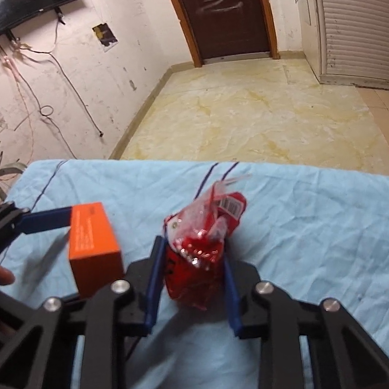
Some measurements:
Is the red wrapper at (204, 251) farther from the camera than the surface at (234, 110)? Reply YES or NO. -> NO.
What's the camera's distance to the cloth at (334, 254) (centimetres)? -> 10.7 centimetres.
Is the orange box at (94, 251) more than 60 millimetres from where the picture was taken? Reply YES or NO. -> YES.
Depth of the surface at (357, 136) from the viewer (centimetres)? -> 103.3 centimetres.
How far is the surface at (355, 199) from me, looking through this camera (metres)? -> 0.118 metres.
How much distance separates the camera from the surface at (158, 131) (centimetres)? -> 157.0 centimetres.
